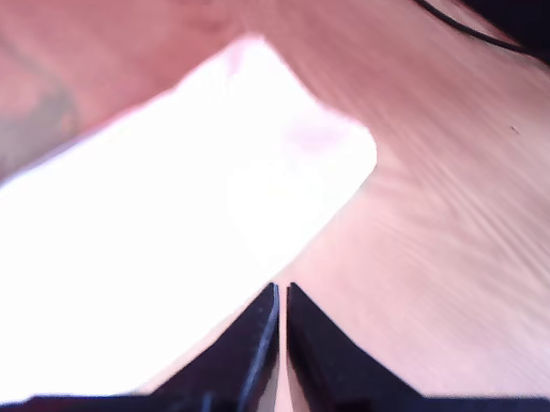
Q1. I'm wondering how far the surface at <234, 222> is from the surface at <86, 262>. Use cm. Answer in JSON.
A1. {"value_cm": 8}

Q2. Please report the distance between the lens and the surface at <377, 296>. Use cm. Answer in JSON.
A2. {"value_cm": 25}

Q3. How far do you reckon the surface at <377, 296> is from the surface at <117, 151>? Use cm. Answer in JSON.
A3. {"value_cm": 15}

